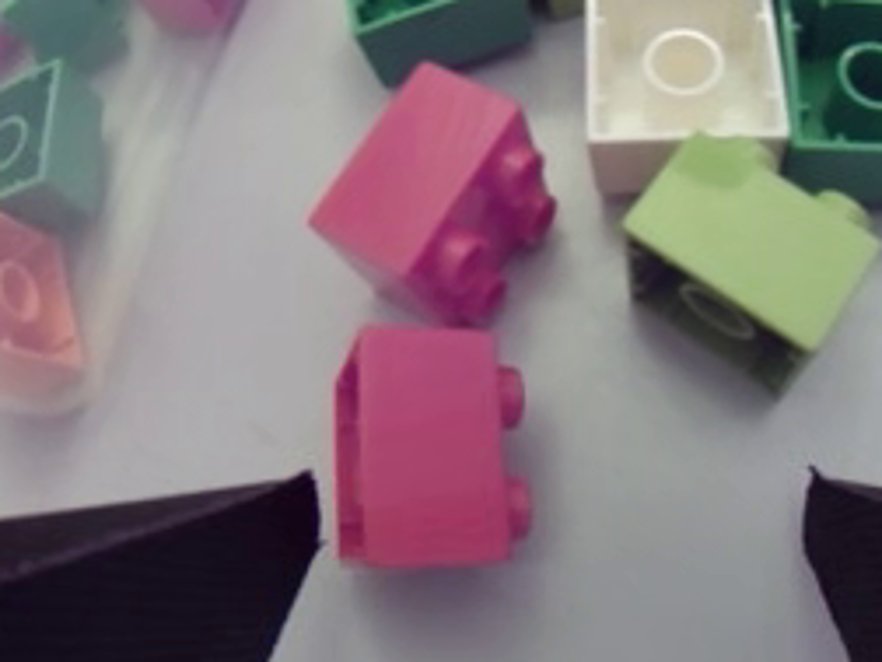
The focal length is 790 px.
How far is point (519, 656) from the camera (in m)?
0.119
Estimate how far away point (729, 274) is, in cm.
10.2
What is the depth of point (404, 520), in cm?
9.4
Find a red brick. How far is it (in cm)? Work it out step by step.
Pixel: (425, 446)
Edge pixels: (432, 327), (432, 565)
Size in pixels = 565 - 327 = 238 px
True size ~ 3.0 cm
Distance = focal length * true size / size in pixels = 790 * 3.0 / 238 = 10.0 cm
